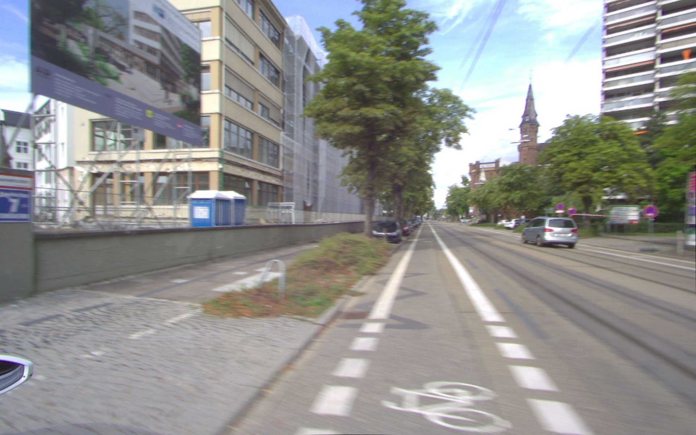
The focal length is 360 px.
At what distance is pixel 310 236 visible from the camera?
1990 cm

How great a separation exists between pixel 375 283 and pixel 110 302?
18.2 feet

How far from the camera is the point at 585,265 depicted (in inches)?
490

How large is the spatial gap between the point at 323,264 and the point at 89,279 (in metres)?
4.99

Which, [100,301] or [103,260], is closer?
[100,301]

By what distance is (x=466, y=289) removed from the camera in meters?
7.92

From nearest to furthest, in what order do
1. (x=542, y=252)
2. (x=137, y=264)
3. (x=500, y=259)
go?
(x=137, y=264) → (x=500, y=259) → (x=542, y=252)

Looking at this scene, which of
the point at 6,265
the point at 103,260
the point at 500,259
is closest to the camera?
the point at 6,265

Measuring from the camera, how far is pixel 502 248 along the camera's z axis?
64.3 ft

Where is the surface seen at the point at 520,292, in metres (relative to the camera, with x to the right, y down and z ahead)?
(3.72, 1.42, 7.69)

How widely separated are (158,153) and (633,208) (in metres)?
46.8

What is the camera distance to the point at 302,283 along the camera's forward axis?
828 centimetres

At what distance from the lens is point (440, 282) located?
8.91 meters

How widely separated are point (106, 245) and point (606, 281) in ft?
38.7

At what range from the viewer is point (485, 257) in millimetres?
14538

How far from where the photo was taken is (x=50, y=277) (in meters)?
6.18

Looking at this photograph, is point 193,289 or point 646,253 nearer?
point 193,289

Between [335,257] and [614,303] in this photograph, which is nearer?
[614,303]

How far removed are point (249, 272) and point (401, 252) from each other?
9407 mm

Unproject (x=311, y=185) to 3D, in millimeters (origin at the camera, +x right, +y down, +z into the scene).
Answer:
(-4452, -4563, 43597)

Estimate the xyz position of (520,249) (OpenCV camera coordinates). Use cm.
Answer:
(940, 131, 1944)

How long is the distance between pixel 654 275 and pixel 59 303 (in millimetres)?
14379

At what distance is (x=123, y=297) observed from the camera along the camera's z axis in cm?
636
